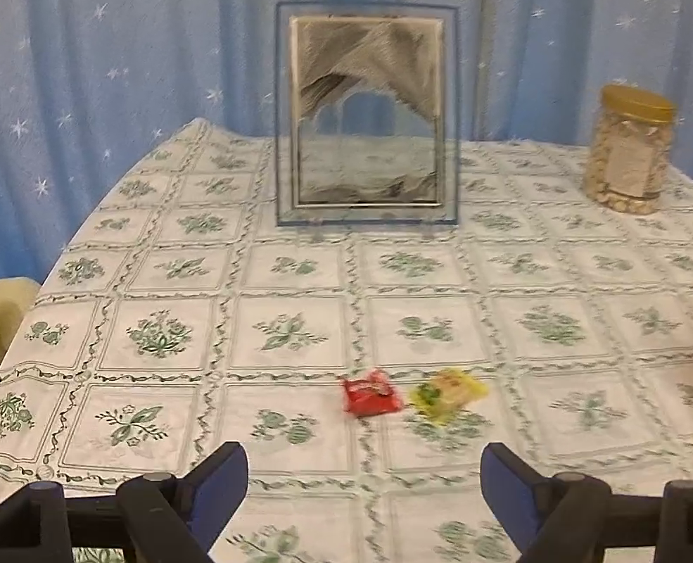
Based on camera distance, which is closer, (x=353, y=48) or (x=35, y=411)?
(x=35, y=411)

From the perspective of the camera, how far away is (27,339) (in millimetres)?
371

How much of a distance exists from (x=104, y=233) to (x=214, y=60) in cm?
34.4

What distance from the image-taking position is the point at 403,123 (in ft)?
1.57

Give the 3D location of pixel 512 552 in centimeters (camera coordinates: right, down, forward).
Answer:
(8.6, 13.9, 23.6)

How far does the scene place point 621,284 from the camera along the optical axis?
17.17 inches

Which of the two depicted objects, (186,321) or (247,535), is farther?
(186,321)

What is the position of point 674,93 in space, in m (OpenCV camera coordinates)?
(0.606, -0.366, 0.804)

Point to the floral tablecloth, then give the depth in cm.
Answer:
(309, 273), 44.1 cm

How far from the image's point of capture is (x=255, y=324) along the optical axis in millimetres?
388

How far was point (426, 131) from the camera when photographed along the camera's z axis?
482 mm

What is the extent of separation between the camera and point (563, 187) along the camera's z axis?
24.05 inches

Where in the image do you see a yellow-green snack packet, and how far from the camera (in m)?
[447,394], 0.321 m

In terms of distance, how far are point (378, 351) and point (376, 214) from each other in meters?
0.17

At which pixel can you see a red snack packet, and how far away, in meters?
(372, 394), 0.314 meters

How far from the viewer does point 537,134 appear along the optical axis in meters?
0.82

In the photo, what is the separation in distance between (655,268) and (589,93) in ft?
1.42

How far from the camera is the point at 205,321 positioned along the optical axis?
0.39m

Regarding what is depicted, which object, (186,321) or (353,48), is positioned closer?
(186,321)

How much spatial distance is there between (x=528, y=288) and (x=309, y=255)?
191mm
